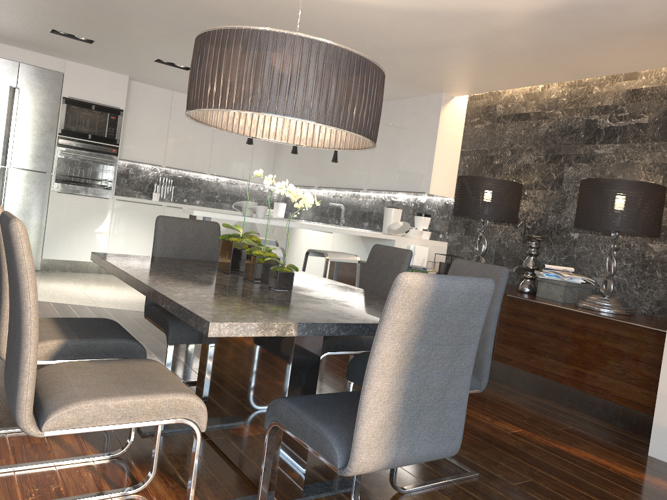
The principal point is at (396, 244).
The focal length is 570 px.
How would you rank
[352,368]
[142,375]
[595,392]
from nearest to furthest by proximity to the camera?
[142,375]
[352,368]
[595,392]

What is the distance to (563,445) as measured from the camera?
3192 millimetres

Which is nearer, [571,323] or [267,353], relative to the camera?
[267,353]

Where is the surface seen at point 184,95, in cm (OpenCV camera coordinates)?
(-288, -203, 780)

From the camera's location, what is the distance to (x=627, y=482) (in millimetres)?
2785

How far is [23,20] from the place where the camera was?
5.27 metres

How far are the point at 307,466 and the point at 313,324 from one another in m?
1.07

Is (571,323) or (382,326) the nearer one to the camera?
(382,326)

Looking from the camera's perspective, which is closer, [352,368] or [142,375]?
[142,375]

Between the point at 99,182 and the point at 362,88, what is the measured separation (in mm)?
5984

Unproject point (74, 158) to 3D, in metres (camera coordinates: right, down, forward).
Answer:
(-3.85, -1.03, 6.86)

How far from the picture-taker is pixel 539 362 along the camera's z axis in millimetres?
4174

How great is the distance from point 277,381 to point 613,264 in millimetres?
2872

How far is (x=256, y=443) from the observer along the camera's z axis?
88.0 inches

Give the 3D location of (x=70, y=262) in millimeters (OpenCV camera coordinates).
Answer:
(-3975, 216, 6975)

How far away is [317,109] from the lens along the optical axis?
6.89 ft

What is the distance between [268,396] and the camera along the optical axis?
7.19 ft

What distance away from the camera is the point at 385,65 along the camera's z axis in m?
5.10

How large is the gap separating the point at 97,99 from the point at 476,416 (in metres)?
6.05

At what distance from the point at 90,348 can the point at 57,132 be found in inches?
220

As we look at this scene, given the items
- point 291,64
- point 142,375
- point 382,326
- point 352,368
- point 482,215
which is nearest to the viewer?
point 382,326

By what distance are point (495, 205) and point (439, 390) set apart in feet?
11.4

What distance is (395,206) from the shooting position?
6.78 metres
